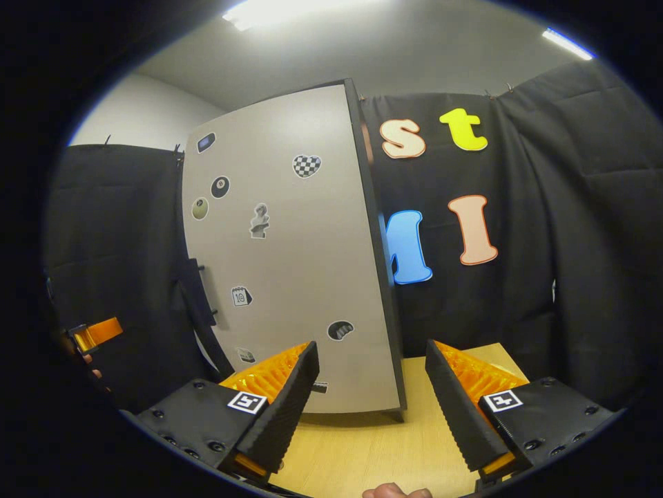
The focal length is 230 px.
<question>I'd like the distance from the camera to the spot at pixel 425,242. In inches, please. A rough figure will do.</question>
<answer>~30 inches.</answer>
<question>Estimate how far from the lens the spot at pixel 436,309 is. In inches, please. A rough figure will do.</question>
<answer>~30 inches.</answer>
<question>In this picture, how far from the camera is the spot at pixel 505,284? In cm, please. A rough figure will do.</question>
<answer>~70 centimeters.</answer>
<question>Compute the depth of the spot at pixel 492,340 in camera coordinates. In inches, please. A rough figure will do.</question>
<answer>~28 inches.</answer>
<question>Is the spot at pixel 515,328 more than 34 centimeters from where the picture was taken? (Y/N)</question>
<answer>Y.</answer>
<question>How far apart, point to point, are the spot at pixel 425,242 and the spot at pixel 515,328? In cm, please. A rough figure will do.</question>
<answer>~63 centimeters.</answer>
